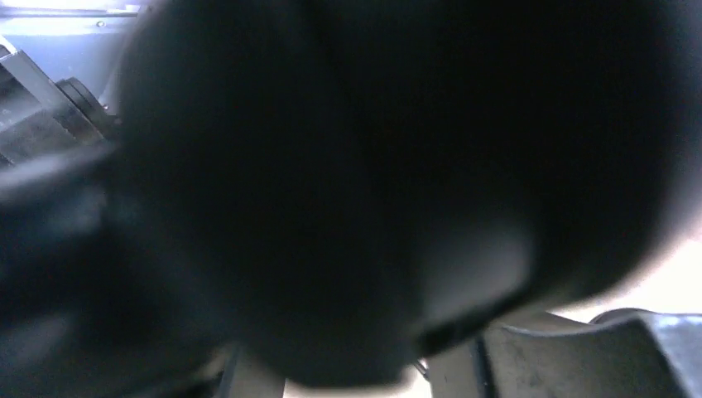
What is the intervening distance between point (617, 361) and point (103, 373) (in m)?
0.07

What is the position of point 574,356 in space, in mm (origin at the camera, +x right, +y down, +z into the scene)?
(30, 21, 49)

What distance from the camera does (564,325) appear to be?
74mm

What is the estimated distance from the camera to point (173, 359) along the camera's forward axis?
65 millimetres

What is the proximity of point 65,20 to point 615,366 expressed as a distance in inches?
26.88

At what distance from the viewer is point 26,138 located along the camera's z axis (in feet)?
0.79

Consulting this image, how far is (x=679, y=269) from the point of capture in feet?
1.09

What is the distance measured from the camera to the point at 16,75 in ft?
0.78

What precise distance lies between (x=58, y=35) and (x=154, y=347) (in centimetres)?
61.4

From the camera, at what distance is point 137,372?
0.06 m

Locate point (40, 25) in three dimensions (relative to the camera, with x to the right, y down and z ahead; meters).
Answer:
(-0.432, -0.243, 0.485)

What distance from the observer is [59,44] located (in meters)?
0.47

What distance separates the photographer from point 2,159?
0.778ft

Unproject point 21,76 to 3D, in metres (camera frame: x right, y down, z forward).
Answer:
(-0.225, -0.085, 0.238)

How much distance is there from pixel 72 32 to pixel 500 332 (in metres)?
0.64

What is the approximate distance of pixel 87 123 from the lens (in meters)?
0.27
